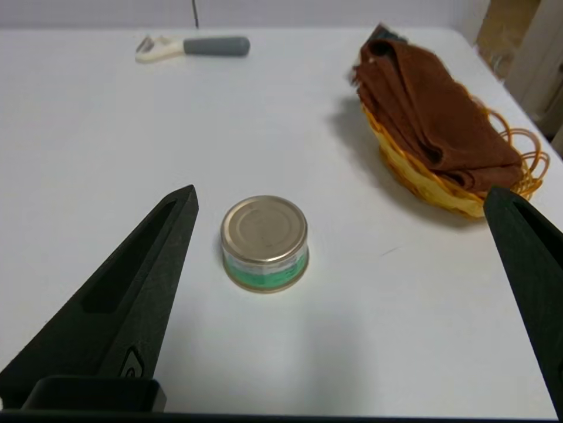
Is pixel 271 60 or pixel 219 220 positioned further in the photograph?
pixel 271 60

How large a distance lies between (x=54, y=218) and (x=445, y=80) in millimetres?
342

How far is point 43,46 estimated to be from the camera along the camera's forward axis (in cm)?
51.3

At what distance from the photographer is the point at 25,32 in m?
0.537

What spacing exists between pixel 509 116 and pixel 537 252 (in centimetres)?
40.4

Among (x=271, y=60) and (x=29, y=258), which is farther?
(x=271, y=60)

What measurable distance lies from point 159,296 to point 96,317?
18 millimetres

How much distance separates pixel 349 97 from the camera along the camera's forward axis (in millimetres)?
436

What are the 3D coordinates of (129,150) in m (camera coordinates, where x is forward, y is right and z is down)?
(0.381, -0.147, -0.060)

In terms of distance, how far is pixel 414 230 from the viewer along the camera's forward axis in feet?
1.014

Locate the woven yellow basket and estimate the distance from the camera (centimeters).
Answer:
(426,179), 28.4 centimeters

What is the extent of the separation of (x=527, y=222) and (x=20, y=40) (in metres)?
0.634

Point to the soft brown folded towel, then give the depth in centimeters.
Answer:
(432, 114), 29.3 centimeters

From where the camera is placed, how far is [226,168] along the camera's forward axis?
360 mm

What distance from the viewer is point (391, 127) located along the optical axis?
310 mm

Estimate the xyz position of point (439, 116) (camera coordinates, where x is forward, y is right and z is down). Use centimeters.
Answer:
(29.1, 12.4, -7.5)

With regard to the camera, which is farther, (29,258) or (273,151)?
(273,151)

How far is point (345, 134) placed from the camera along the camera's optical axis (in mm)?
393

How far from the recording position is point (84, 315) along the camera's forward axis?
75 millimetres

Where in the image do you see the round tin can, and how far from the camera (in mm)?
[265,241], 259 mm
